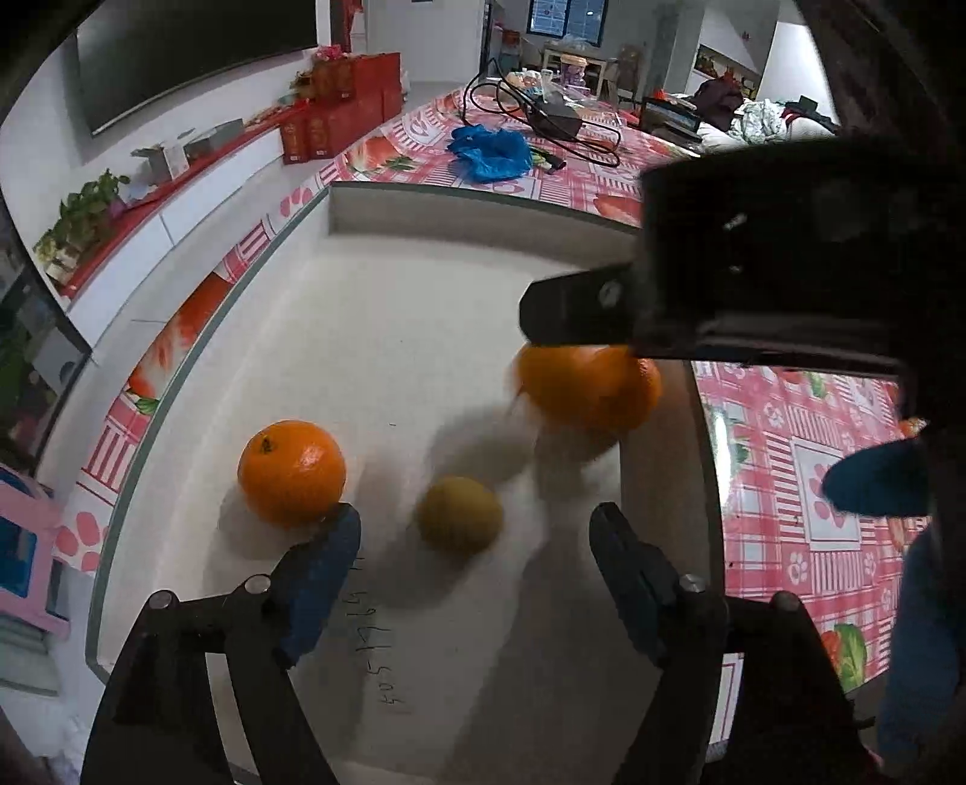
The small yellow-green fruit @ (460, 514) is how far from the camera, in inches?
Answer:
Maybe 4.5 in.
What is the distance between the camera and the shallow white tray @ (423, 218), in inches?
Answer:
Close to 8.4 in.
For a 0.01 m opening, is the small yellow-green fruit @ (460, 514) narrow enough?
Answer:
no
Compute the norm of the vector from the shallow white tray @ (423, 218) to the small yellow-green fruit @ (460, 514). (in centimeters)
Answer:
Best guess: 18.7 cm.
